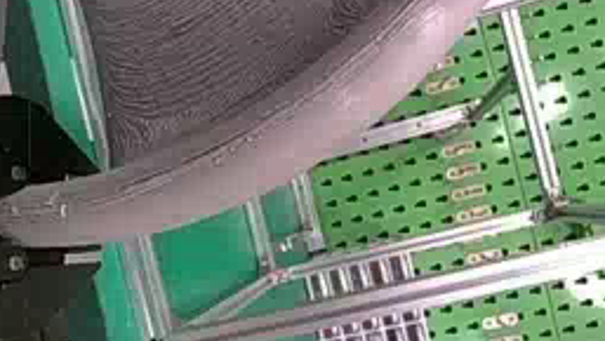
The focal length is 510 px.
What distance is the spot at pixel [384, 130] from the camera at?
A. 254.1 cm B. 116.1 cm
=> B. 116.1 cm
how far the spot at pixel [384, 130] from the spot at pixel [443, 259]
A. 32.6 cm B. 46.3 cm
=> A. 32.6 cm
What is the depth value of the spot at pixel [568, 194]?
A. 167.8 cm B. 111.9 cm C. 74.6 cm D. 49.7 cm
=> B. 111.9 cm
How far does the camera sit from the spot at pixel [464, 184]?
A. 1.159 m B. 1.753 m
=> A. 1.159 m
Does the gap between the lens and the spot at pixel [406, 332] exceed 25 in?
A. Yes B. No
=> A. Yes
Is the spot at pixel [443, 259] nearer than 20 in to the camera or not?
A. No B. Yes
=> A. No
